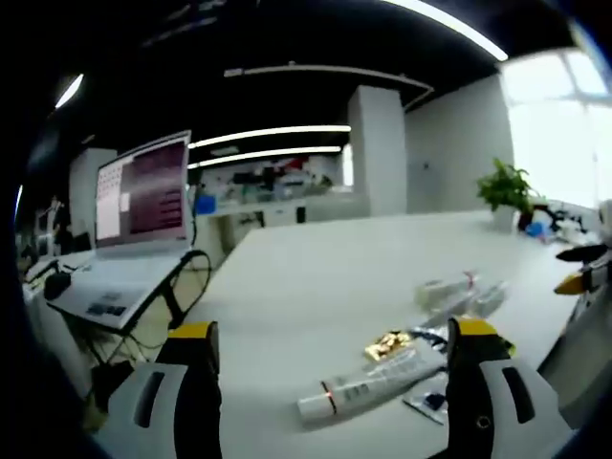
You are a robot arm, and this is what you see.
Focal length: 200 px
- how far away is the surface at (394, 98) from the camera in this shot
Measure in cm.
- Roughly 238.8cm.
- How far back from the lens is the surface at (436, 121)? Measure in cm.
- 240.2cm from the camera.
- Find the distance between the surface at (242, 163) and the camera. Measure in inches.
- About 184.3in.
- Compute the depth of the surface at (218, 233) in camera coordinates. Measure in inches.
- The surface at (218, 233) sits about 101.7in away.
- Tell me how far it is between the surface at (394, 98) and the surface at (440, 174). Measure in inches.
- Around 52.3in, point to point.
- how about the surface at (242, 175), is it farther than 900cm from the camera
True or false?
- false
